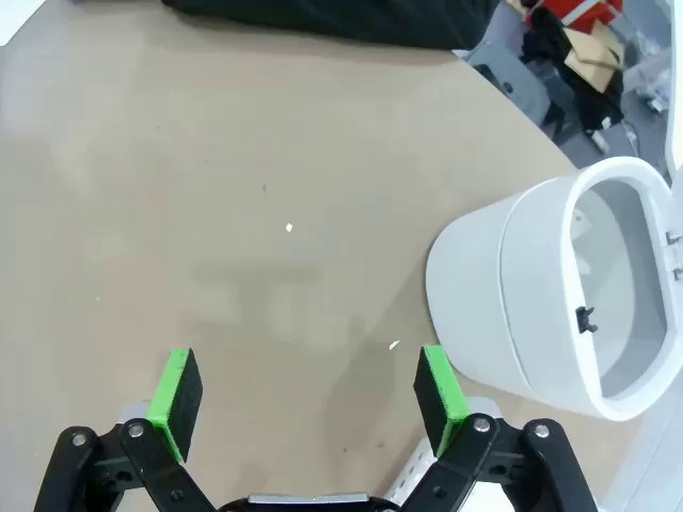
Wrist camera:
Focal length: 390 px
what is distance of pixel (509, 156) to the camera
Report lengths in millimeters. 303mm
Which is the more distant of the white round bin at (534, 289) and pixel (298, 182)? pixel (298, 182)
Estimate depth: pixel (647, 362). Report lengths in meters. 0.18m
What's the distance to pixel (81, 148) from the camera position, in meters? 0.22m
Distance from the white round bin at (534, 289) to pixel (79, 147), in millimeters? 295mm
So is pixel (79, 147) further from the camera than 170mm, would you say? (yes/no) yes
